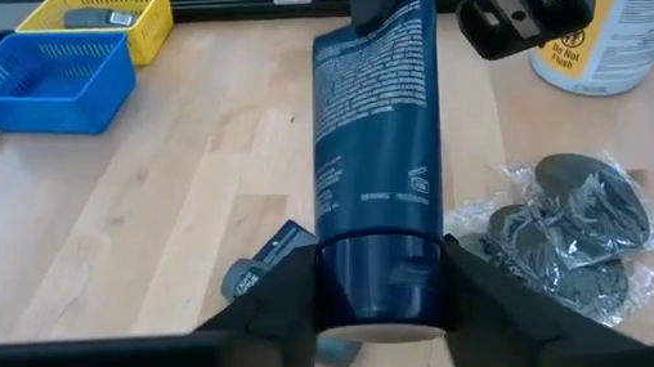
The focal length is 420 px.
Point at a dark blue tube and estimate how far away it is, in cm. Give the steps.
Location: (377, 147)
Edges: (314, 156), (439, 154)
Size in pixels = sqrt((439 - 314)^2 + (156 - 154)^2) = 125 px
Physical size ≈ 3.1 cm
Depth = focal length * physical size / size in pixels = 420 * 3.1 / 125 = 10.4 cm
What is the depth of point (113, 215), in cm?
36.5
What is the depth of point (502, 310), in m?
0.069
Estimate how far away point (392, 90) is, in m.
0.108
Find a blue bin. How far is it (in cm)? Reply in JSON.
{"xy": [48, 85], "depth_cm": 49.5}
